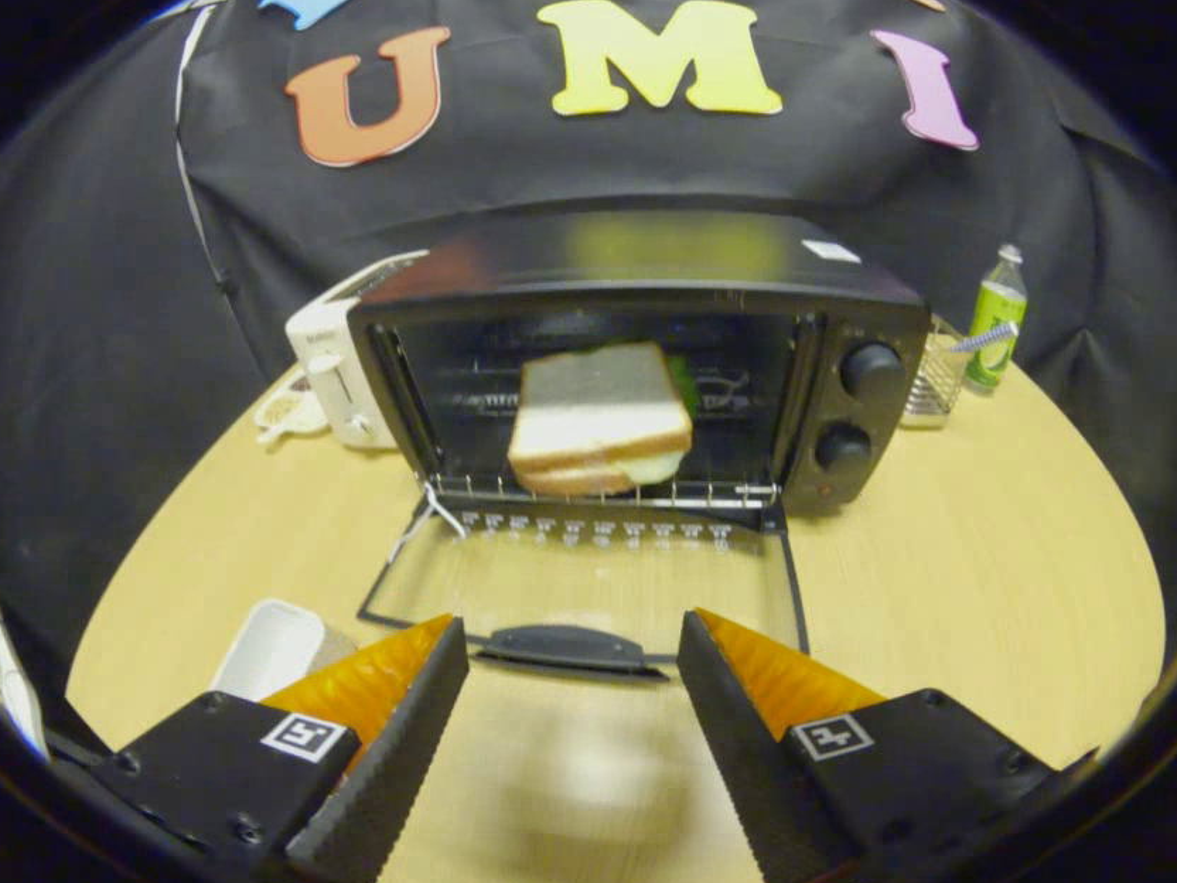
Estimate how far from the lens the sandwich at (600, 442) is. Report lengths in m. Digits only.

0.23

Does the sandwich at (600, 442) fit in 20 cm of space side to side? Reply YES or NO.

YES.

